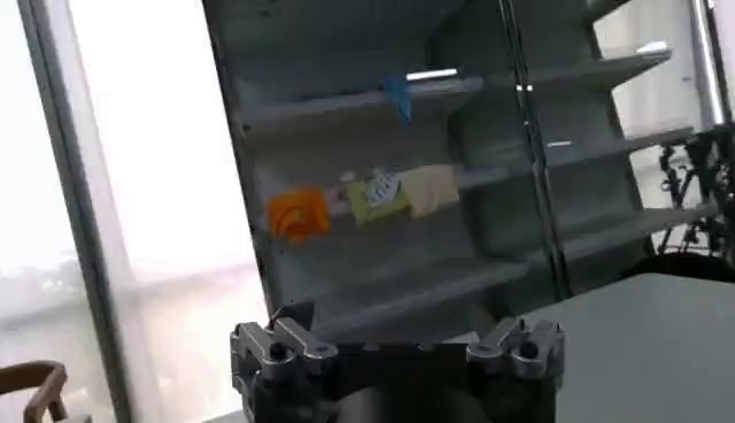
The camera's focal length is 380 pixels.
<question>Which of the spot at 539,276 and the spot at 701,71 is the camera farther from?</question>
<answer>The spot at 701,71</answer>
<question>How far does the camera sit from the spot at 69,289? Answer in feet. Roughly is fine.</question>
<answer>About 5 feet</answer>
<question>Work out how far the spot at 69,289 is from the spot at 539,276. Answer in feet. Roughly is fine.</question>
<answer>About 6 feet</answer>
